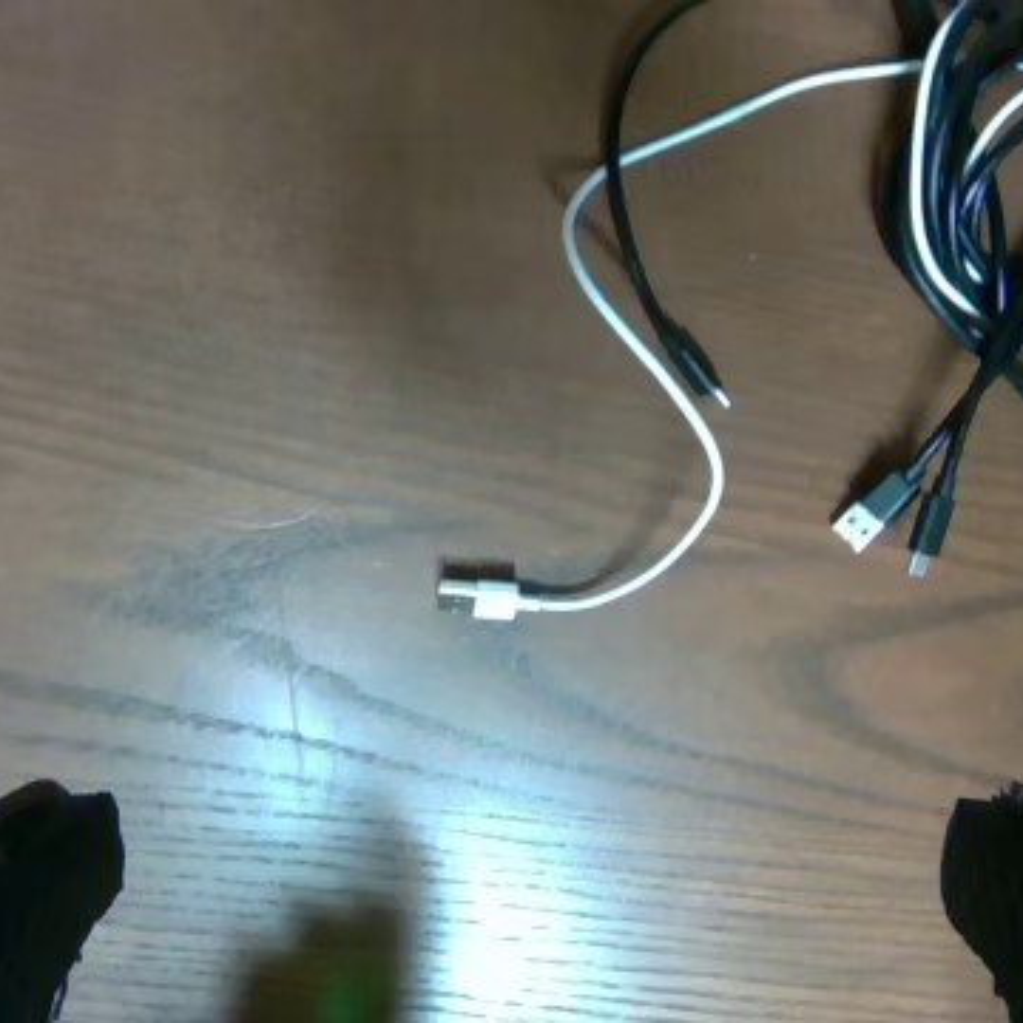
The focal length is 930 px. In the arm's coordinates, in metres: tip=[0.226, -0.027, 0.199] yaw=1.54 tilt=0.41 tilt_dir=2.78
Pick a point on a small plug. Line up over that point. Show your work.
Small plug: at (882, 507)
Where the gripper would land: (444, 572)
Error right in the picture ≈ 0.146 m
Error up in the picture ≈ 0.023 m
Picture right, in the arm's axes = (cos(yaw), sin(yaw)) = (cos(1.54), sin(1.54)) = (0.031, 1.000)
Picture up, in the arm's axes = (-sin(yaw), cos(yaw)) = (-1.000, 0.031)
Move = error right * picture right + error up * picture up = 0.146 * (0.031, 1.000) + 0.023 * (-1.000, 0.031) = (-0.018, 0.147) m
Target = tip + move = (0.226, -0.027) + (-0.018, 0.147) = (0.208, 0.120) m
Distance to move = sqrt((-0.018)^2 + 0.147^2) = 0.148 m
Lined up before moving (within 0.02 m)? 0.148 >= 0.02, so no
